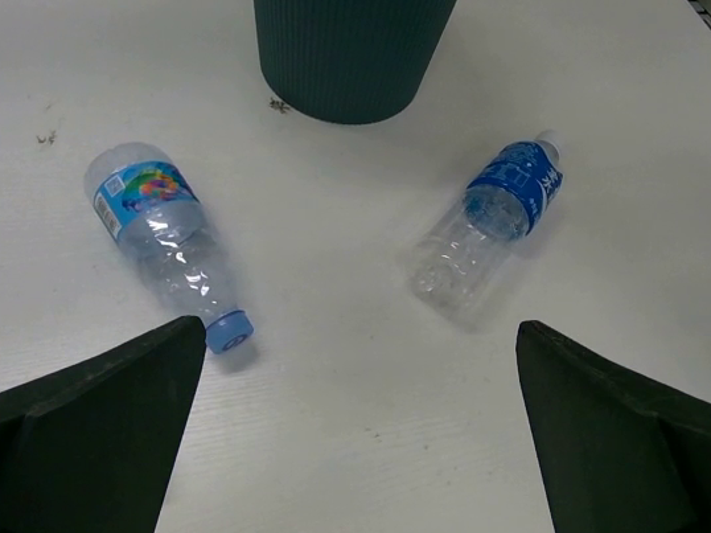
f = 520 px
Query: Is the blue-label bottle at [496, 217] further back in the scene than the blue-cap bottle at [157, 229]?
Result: yes
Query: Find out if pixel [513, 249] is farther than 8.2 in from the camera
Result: yes
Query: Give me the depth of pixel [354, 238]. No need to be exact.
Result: 17 in
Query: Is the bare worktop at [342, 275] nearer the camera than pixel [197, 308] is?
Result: no
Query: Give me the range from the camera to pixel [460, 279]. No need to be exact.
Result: 17 in
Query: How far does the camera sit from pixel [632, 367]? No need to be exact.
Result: 16 in
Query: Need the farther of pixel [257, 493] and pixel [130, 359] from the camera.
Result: pixel [257, 493]
